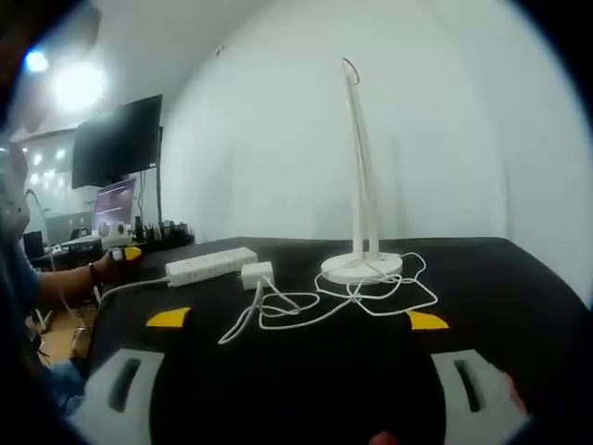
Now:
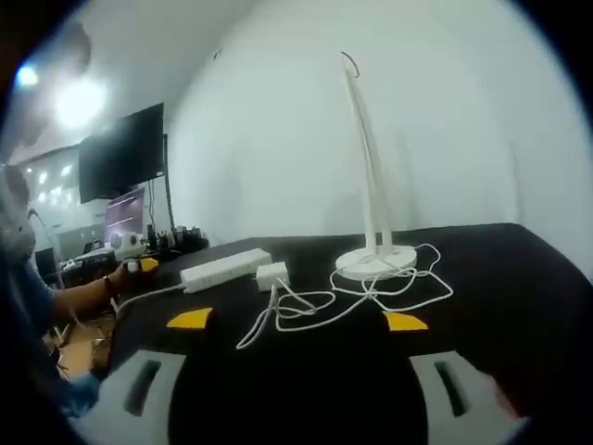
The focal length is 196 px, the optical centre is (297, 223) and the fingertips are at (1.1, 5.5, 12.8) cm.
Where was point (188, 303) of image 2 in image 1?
[171, 298]
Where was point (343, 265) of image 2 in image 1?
[328, 268]
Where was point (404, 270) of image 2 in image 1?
[389, 276]
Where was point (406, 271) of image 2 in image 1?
[391, 277]
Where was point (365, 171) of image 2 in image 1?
[357, 177]
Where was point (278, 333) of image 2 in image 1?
[261, 330]
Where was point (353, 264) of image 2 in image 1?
[339, 268]
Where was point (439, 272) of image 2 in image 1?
[424, 280]
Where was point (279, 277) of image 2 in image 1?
[266, 275]
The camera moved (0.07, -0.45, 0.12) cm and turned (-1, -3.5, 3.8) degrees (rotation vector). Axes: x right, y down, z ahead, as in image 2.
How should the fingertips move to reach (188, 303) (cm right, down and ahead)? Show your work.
Same point in image 1: (171, 298)
Lens distortion: too large to triangulate
Depth ≈ 26.7 cm
Right of the camera ≈ -18.0 cm
Down from the camera ≈ 13.1 cm
Offset = (right, down, depth) - fingertips = (-18.0, 13.1, 26.7) - (1.1, 5.5, 12.8) = (-19.1, 7.6, 13.9) cm
Between the fingers? no
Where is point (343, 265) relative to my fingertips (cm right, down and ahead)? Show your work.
Same point in image 1: (328, 268)
Lens distortion: small
Without the rotation = (328, 268) rotated by (1, 3.5, -3.8) degrees = (343, 262)
Disparity in y = 262 - 265 = -3 px, too small to triangulate
Depth ≈ 32.0 cm
Right of the camera ≈ 7.7 cm
Down from the camera ≈ 7.1 cm
Offset = (right, down, depth) - fingertips = (7.7, 7.1, 32.0) - (1.1, 5.5, 12.8) = (6.6, 1.6, 19.2) cm
Between the fingers? no
